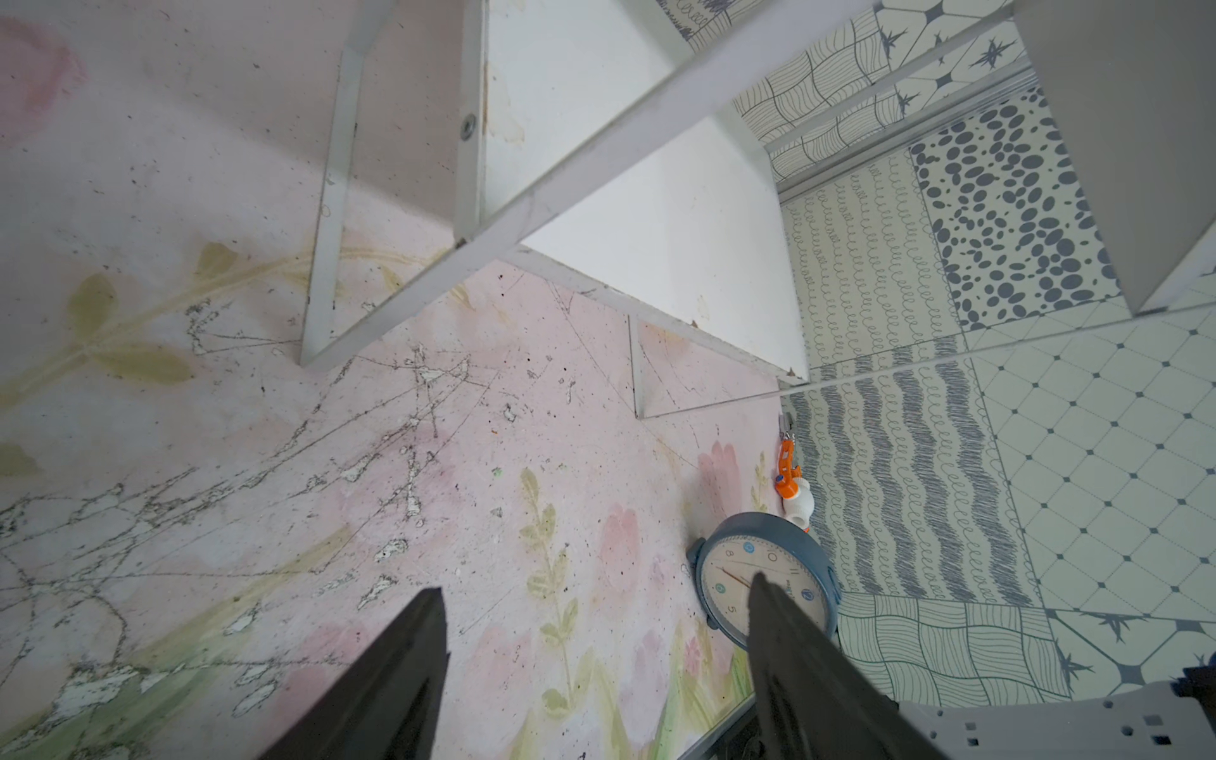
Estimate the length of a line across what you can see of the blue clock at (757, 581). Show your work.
Physical size ≈ 12.9 cm
Edges: (698, 596), (830, 563)
Size in the image = √((830 − 698)² + (596 − 563)²) = 136 px
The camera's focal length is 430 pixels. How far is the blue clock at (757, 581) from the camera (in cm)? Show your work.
Depth = focal length × physical size ÷ size in the image = 430 × 12.9 ÷ 136 = 40.8 cm
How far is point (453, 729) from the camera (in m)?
0.237
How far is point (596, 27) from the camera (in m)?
0.192
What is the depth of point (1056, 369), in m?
0.570
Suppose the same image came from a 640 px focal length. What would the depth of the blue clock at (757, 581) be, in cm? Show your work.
Depth = focal length × physical size ÷ size in the image = 640 × 12.9 ÷ 136 = 60.7 cm
